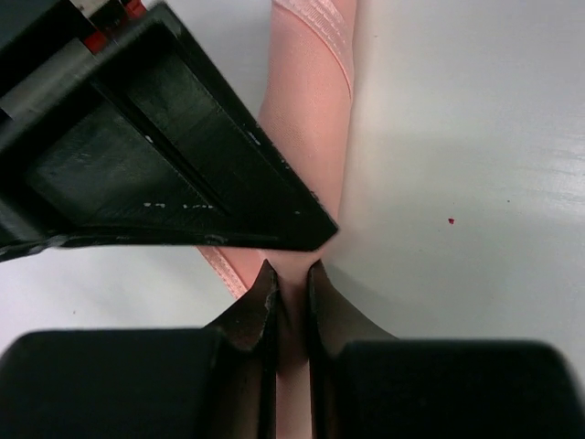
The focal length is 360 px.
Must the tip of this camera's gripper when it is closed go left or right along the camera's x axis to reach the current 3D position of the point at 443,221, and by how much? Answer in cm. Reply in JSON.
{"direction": "right", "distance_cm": 5.4}

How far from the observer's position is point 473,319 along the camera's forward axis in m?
0.121

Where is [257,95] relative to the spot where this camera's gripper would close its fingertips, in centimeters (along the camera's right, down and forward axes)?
(-1.8, -8.1, 3.0)

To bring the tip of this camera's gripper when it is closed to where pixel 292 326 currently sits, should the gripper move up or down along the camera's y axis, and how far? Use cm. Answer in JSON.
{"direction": "down", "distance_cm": 2.1}

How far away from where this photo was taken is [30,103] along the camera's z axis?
8.3 centimetres

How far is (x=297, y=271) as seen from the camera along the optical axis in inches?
5.37

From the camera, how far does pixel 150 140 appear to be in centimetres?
9.4

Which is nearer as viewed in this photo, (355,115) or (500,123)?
(500,123)

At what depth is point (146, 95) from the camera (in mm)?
91

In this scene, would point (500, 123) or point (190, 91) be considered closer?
point (190, 91)

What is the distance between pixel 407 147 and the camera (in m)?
0.135

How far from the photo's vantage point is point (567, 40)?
10.8 cm

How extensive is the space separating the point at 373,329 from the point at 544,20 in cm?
11.1

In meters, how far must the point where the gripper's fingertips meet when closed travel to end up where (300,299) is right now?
0.018

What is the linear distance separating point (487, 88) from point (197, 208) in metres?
0.103

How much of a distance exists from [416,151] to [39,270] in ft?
1.124

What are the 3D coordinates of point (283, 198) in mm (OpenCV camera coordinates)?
(-4, -7, 107)

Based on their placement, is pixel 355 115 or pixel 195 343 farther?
pixel 355 115

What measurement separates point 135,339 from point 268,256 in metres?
0.108

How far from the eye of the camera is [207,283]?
0.195 meters

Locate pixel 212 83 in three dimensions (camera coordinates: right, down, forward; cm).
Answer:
(-2.2, -3.6, 9.3)

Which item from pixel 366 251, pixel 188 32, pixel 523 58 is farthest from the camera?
pixel 366 251

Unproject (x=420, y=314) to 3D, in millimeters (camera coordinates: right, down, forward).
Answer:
(45, 34, 131)

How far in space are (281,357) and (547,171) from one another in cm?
10.8

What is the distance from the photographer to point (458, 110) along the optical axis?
125mm

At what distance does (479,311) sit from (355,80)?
10.0 centimetres

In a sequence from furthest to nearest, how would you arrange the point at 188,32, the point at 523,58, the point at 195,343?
the point at 523,58, the point at 188,32, the point at 195,343
